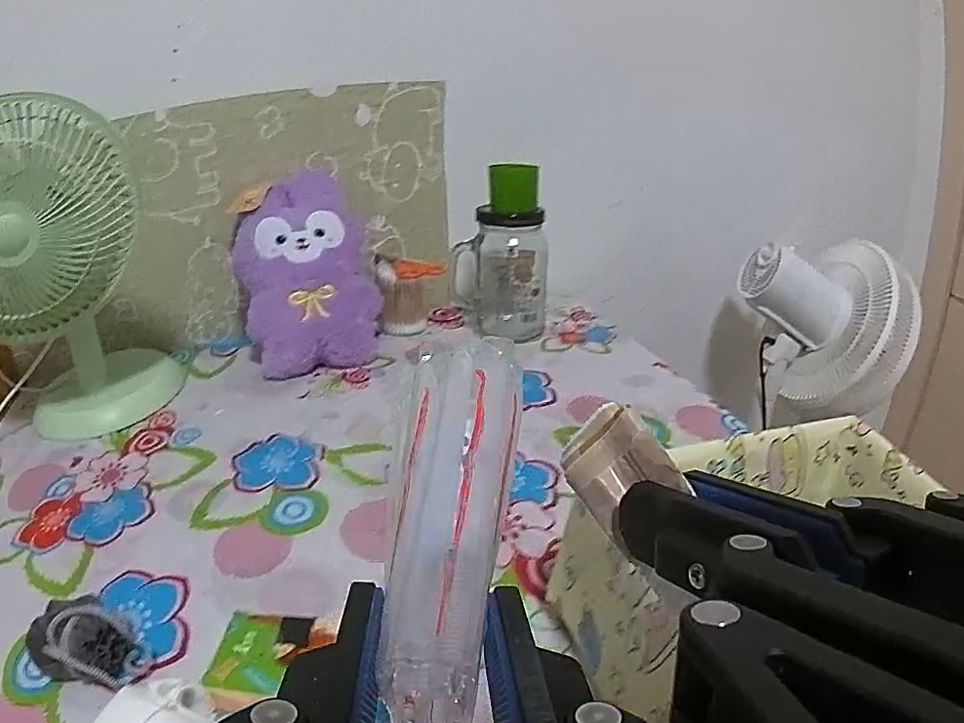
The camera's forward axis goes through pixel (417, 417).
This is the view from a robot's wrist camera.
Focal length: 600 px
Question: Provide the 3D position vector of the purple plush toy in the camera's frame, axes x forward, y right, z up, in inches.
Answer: (22.0, -4.5, 6.2)

